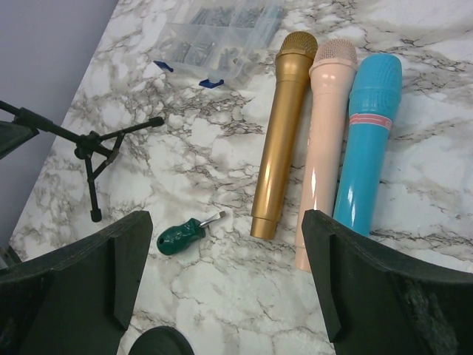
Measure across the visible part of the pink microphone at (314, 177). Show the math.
True span ≈ 22.9 cm
Edges: (299, 269), (338, 39)
Span in the image = sqrt((338 - 299)^2 + (269 - 39)^2) = 233 px
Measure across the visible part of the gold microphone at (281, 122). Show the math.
True span ≈ 22.9 cm
Edges: (256, 236), (301, 32)
Span in the image = sqrt((301 - 256)^2 + (236 - 32)^2) = 209 px
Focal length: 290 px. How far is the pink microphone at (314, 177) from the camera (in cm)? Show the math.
Distance = focal length * true span / span in the image = 290 * 22.9 / 233 = 28.5 cm
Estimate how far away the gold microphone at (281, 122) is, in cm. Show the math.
Distance = focal length * true span / span in the image = 290 * 22.9 / 209 = 31.8 cm
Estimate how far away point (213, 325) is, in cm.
32.5
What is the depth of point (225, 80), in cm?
39.2
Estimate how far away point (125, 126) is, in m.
0.530
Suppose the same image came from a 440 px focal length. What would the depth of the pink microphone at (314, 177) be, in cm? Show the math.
Distance = focal length * true span / span in the image = 440 * 22.9 / 233 = 43.2 cm
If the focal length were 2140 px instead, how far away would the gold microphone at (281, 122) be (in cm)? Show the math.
Distance = focal length * true span / span in the image = 2140 * 22.9 / 209 = 234.5 cm
